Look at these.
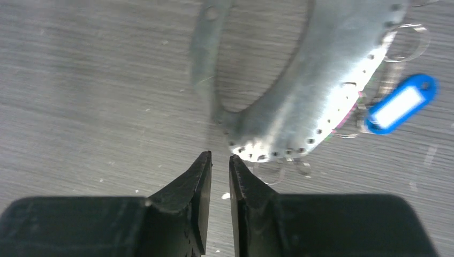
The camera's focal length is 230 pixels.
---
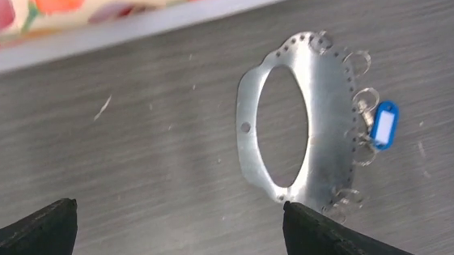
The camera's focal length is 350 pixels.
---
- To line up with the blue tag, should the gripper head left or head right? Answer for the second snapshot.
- Right.
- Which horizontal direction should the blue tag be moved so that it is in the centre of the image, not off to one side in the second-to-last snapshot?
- Left.
